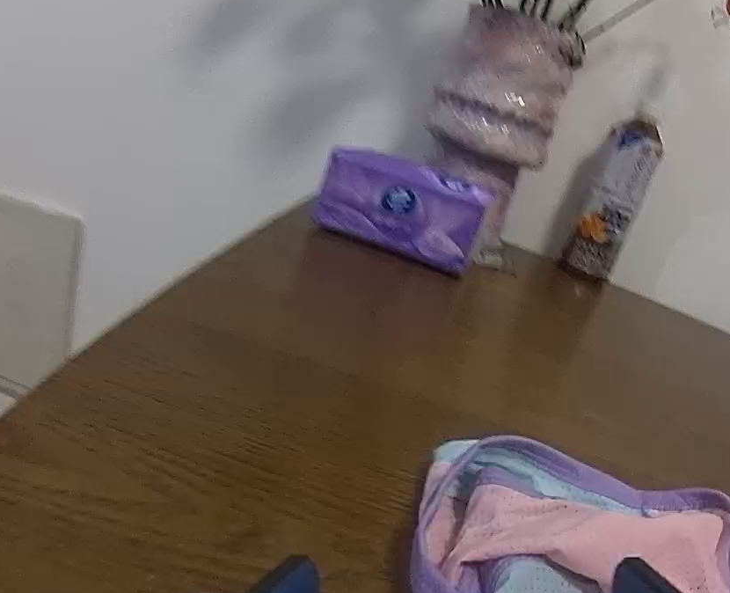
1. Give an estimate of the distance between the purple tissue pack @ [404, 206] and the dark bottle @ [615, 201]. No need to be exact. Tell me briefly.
0.27 meters
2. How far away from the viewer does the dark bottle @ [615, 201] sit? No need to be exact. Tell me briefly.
0.65 meters, roughly.
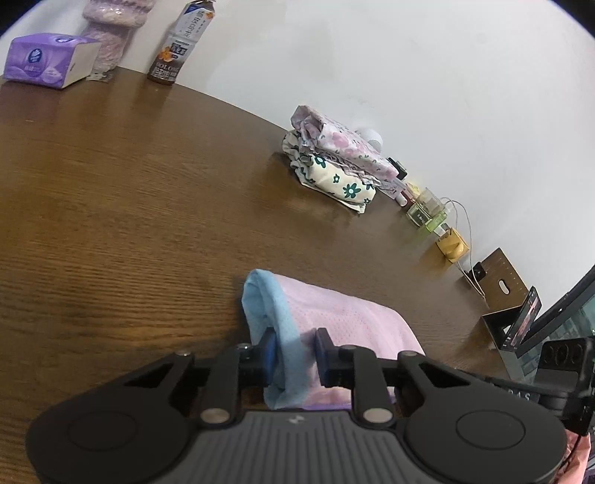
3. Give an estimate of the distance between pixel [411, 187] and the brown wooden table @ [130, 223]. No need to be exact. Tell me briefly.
0.89 meters
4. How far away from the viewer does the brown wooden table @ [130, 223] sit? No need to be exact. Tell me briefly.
0.17 meters, roughly.
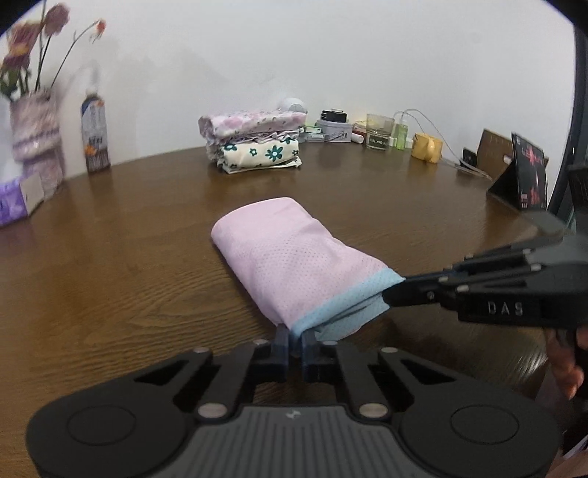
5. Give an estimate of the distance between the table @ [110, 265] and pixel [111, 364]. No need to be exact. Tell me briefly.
0.12 meters
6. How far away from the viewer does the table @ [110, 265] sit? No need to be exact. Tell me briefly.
0.22 meters, roughly.
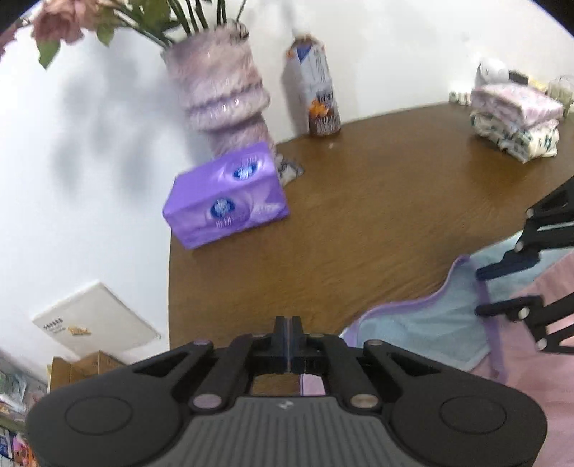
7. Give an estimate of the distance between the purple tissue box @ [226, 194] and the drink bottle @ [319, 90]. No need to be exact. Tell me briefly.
0.26 meters
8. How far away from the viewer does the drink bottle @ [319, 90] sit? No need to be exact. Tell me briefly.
0.37 meters, roughly.
